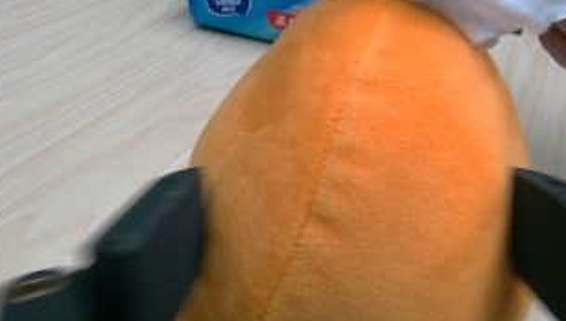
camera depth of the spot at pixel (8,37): 30 centimetres
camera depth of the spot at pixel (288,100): 8 centimetres
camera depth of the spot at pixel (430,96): 8 centimetres
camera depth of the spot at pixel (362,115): 8 centimetres
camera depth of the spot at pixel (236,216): 8 centimetres
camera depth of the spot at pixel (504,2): 10 centimetres
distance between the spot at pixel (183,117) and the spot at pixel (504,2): 19 centimetres
